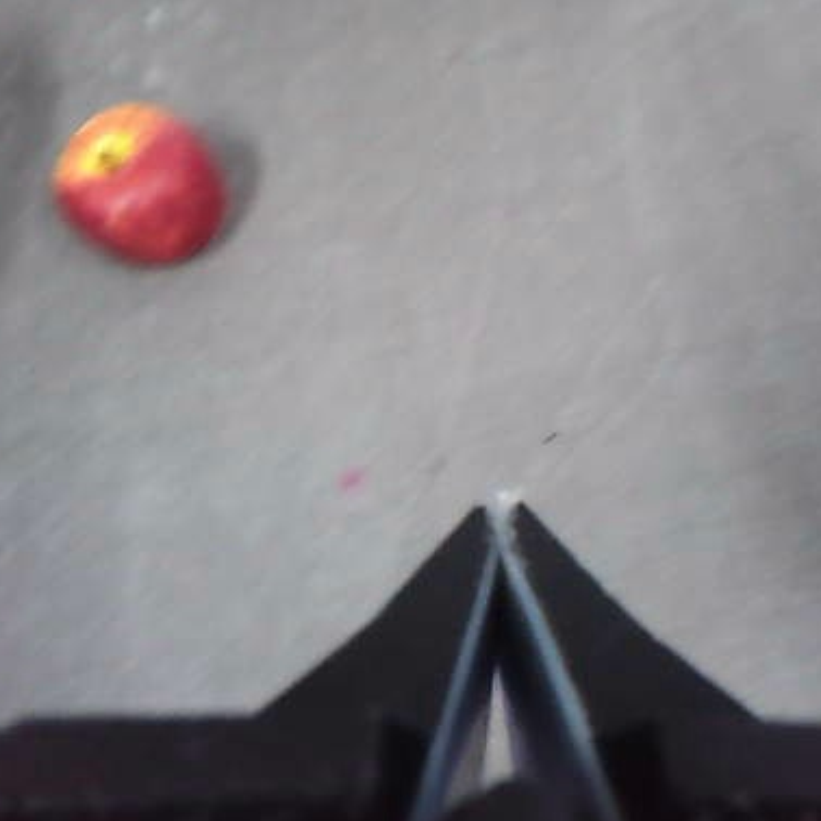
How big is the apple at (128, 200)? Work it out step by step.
Real size ≈ 6.9 cm
Endpoints: (90, 239), (196, 133)
Size in pixels = √((196 − 90)² + (239 − 133)²) = 150 px
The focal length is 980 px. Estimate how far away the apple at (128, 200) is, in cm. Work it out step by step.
Distance from the camera = focal length × real size / size in pixels = 980 × 6.9 / 150 = 45.1 cm
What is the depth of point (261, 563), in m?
0.409
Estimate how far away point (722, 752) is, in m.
0.056
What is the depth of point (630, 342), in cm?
44.2
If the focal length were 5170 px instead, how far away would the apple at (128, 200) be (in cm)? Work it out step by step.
Distance from the camera = focal length × real size / size in pixels = 5170 × 6.9 / 150 = 237.8 cm
